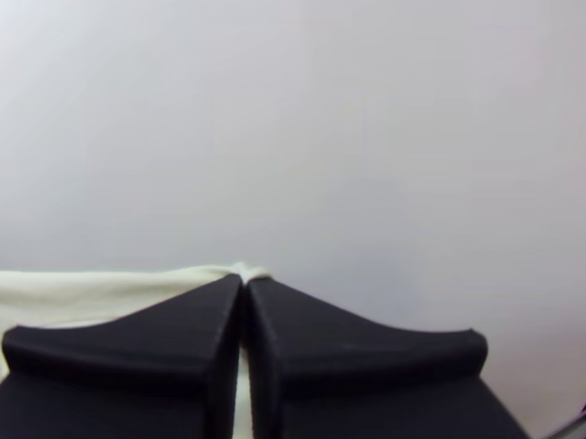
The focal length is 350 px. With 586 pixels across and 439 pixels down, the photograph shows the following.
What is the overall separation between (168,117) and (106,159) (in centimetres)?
10.3

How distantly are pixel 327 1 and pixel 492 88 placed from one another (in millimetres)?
192

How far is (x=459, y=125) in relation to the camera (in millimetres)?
313

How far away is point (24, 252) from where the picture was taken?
17.41 inches

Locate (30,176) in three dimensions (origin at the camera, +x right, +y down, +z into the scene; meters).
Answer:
(-0.385, -0.058, 0.400)

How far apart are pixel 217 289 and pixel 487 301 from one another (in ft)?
1.267

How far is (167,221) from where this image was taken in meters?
0.385

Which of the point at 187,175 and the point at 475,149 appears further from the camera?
the point at 187,175

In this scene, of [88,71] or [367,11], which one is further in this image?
[88,71]

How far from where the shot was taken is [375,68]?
309mm

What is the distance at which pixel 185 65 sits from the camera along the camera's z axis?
13.02 inches

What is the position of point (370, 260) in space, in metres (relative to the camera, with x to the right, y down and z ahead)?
(0.084, 0.045, 0.366)

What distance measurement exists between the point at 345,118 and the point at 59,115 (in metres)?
0.363

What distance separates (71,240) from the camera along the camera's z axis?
16.39 inches

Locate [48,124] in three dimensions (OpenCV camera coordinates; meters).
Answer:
(-0.331, -0.127, 0.373)

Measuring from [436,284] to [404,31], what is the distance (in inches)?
10.63

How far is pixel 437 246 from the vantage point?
351mm

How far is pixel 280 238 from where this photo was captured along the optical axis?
0.372 metres

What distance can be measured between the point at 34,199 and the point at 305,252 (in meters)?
0.401

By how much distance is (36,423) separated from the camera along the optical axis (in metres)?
0.027
